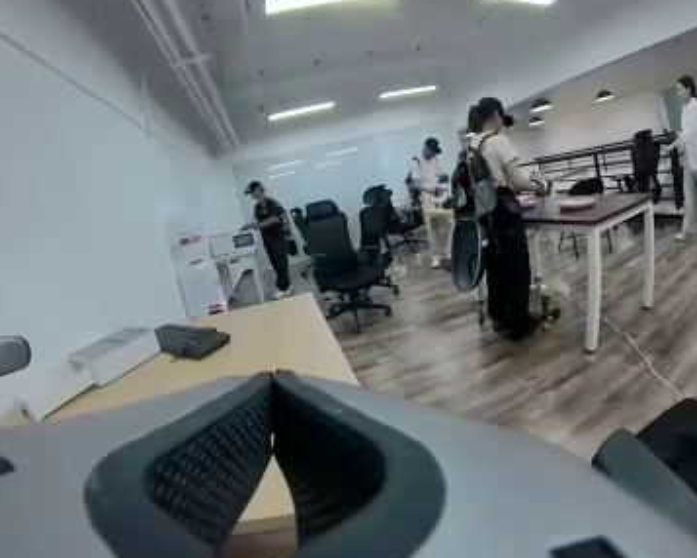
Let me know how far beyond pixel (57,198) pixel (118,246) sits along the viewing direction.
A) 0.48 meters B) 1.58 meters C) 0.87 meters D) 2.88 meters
A)
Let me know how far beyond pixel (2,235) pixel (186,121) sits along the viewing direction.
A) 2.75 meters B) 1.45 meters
A)
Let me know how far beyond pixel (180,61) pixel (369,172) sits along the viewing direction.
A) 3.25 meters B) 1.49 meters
A)
